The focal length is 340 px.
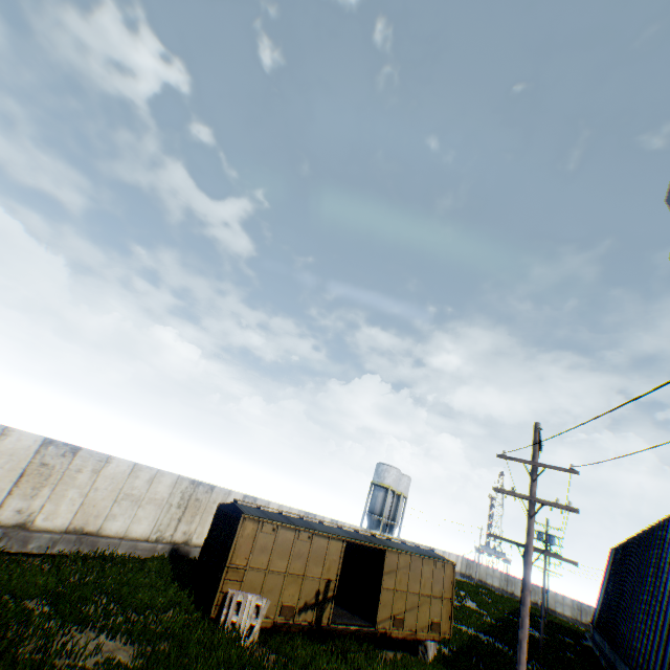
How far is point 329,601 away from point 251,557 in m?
4.14

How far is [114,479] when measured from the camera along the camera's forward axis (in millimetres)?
14188

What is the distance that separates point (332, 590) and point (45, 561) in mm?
10648

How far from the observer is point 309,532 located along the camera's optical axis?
47.1ft

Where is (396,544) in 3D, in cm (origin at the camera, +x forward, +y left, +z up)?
(1744, -319, -1093)

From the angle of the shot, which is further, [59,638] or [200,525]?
[200,525]

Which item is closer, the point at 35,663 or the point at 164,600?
the point at 35,663

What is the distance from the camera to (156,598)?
453 inches

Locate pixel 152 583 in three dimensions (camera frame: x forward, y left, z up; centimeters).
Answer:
(1290, 703, -957)

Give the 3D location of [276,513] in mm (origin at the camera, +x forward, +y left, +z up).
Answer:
(15078, 2615, -8034)

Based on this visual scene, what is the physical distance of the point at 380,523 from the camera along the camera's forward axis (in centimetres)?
5034

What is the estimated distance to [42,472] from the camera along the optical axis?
40.0 feet

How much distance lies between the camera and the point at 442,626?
16891mm

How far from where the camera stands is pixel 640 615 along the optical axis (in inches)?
894

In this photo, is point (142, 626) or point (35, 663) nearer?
point (35, 663)

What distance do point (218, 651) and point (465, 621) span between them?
2583 centimetres

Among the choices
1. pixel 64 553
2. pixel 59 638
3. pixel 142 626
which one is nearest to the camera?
pixel 59 638

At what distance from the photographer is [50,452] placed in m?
12.4

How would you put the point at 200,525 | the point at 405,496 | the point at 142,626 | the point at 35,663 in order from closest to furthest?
the point at 35,663
the point at 142,626
the point at 200,525
the point at 405,496

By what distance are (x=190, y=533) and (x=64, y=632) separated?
8.94 meters

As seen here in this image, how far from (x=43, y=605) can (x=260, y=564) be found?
657 centimetres

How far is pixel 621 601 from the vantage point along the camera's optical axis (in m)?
29.4

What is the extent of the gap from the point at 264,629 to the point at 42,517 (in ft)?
30.2
